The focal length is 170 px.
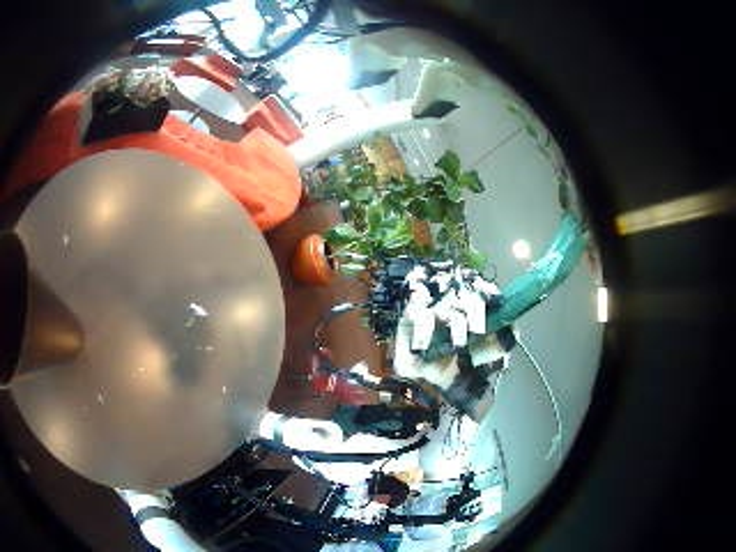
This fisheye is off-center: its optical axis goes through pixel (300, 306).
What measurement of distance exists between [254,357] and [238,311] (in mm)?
152

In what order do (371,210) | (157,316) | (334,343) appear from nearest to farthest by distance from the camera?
1. (157,316)
2. (371,210)
3. (334,343)

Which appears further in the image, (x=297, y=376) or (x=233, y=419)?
(x=297, y=376)

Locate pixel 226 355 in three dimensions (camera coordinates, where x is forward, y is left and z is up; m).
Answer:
(0.437, 0.195, -0.133)

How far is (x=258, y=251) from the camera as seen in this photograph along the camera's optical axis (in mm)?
624

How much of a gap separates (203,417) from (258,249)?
1.873 ft

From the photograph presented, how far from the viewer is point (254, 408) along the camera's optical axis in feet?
1.543

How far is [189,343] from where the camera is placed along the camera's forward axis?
0.359m

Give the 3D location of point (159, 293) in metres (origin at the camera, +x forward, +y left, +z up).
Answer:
(0.317, 0.307, 0.029)

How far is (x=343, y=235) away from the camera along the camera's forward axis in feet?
3.264

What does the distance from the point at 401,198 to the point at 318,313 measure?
1883mm

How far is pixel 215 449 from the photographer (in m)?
0.330

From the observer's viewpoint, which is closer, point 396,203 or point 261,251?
point 261,251

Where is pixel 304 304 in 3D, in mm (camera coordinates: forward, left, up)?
(2303, -85, 22)

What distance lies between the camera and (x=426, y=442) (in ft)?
0.671

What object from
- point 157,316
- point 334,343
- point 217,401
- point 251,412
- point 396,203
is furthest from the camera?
point 334,343

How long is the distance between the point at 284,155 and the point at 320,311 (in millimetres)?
2354

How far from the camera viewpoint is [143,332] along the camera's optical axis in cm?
27.5

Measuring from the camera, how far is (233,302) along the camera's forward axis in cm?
49.2

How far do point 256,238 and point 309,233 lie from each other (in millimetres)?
2457

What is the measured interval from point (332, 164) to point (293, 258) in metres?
3.274

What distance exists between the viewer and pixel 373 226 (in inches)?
37.93

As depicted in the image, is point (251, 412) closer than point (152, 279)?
No
